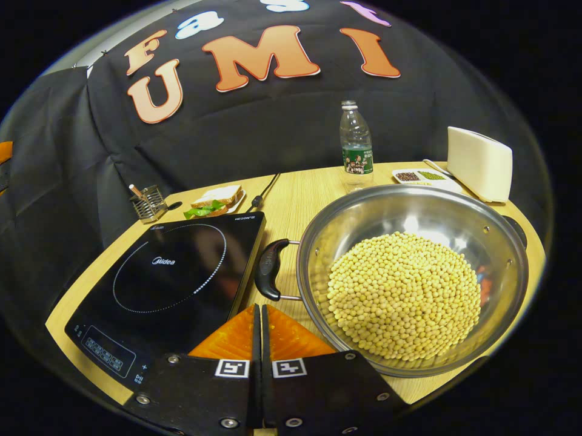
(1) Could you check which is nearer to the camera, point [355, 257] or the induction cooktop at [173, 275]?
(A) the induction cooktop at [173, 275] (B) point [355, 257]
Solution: A
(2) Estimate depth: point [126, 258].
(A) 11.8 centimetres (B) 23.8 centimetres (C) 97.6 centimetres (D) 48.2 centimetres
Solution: B
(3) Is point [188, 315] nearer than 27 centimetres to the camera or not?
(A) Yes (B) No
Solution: A
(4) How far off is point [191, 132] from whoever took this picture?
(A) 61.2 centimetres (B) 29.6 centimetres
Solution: A
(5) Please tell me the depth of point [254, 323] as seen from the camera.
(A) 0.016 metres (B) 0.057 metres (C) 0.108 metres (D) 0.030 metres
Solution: C
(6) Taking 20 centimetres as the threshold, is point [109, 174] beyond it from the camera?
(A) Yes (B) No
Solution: A
